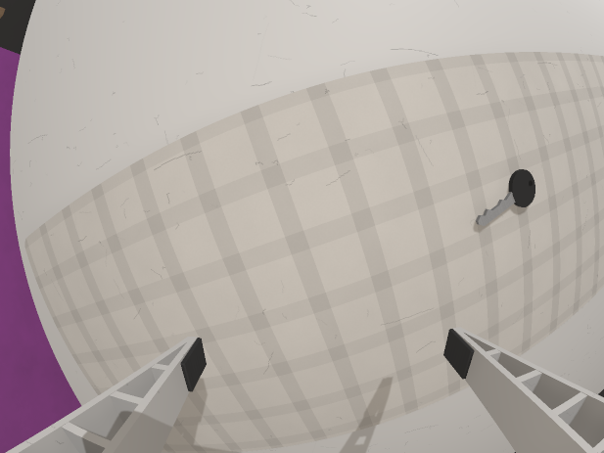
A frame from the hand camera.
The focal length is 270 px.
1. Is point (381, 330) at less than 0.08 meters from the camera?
Nope
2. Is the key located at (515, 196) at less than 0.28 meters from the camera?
Yep
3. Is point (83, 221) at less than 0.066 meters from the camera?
Nope
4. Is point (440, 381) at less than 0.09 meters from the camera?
Nope
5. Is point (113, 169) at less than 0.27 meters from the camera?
Yep
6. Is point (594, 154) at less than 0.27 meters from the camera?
Yep
